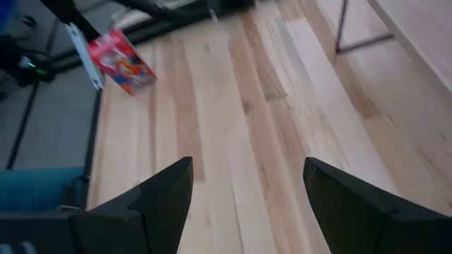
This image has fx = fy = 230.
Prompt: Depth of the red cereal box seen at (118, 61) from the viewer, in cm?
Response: Roughly 44.1 centimeters.

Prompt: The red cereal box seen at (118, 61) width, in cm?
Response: Looks like 7.2 centimeters.

